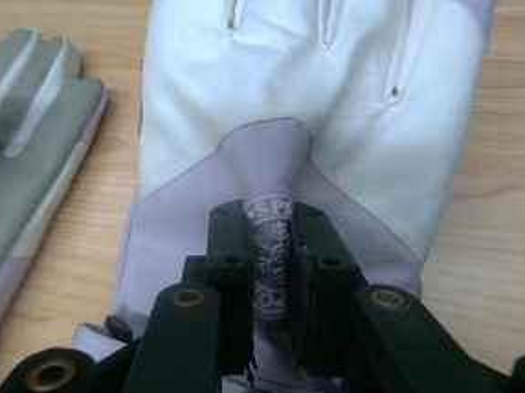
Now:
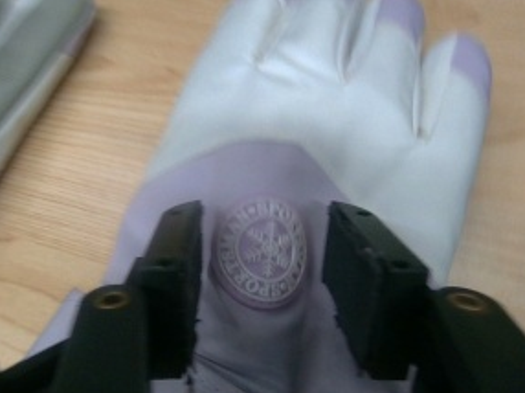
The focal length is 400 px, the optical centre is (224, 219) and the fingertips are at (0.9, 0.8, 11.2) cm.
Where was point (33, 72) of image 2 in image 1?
[58, 165]
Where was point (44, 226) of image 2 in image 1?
[76, 305]
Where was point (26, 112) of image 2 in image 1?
[53, 200]
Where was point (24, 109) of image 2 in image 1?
[51, 198]
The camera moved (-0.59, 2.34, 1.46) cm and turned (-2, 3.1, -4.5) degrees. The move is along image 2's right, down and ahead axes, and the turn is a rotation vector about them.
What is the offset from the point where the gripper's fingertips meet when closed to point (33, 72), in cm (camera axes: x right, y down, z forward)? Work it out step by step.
Same point in image 1: (58, 165)
Lens distortion: small
Corrected for the turn = (58, 165) rotated by (2, -3.1, 4.5) degrees = (36, 135)
Shift in y = 135 - 72 = 63 px
Pixels from centre = 135 - 219 = -84 px
Depth = (focal length * move down - pixels from centre * move ahead) / shift = (400 * 2.34 - (-84) * 1.46) / 63 = (936 - (-122.64)) / 63 = 1058.64 / 63 = 16.8 cm
Right of the camera = (x - centre x) * depth / focal length = (33 - 224) * 16.8 / 400 = -8.0 cm
Down from the camera = (y - centre y) * depth / focal length = (72 - 219) * 16.8 / 400 = -6.2 cm
Offset = (right, down, depth) - fingertips = (-8.0, -6.2, 16.8) - (0.9, 0.8, 11.2) = (-8.9, -7.0, 5.6) cm
Would the fingertips close on that exact spot? no
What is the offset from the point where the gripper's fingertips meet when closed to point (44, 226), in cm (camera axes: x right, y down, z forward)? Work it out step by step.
Same point in image 1: (76, 305)
Lens distortion: small
Corrected for the turn = (76, 305) rotated by (2, -3.1, 4.5) degrees = (46, 279)
Shift in y = 279 - 226 = 53 px
Pixels from centre = 279 - 219 = 60 px
Depth = (focal length * move down - pixels from centre * move ahead) / shift = (400 * 2.34 - 60 * 1.46) / 53 = (936 - 87.6) / 53 = 848.4 / 53 = 16.0 cm
Right of the camera = (x - centre x) * depth / focal length = (44 - 224) * 16.0 / 400 = -7.2 cm
Down from the camera = (y - centre y) * depth / focal length = (226 - 219) * 16.0 / 400 = 0.3 cm
Offset = (right, down, depth) - fingertips = (-7.2, 0.3, 16.0) - (0.9, 0.8, 11.2) = (-8.1, -0.5, 4.8) cm
Would the fingertips close on that exact spot? no
